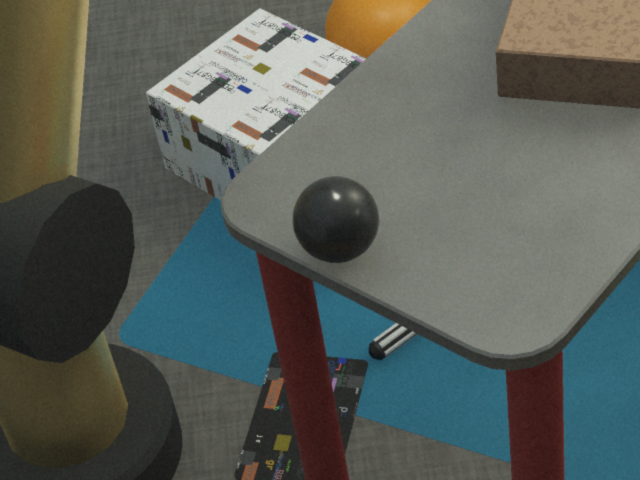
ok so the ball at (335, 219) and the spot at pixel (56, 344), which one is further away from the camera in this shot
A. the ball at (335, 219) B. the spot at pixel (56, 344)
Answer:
B. the spot at pixel (56, 344)
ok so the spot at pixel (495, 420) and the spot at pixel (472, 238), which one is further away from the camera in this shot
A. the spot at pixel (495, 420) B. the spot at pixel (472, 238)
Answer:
A. the spot at pixel (495, 420)
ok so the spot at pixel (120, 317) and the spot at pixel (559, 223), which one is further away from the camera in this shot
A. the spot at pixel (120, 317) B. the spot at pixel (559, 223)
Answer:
A. the spot at pixel (120, 317)
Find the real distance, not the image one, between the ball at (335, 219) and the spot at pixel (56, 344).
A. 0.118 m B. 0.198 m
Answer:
B. 0.198 m
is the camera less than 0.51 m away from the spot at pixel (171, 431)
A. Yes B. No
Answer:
B. No
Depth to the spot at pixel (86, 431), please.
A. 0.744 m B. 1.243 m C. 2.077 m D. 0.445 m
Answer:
A. 0.744 m
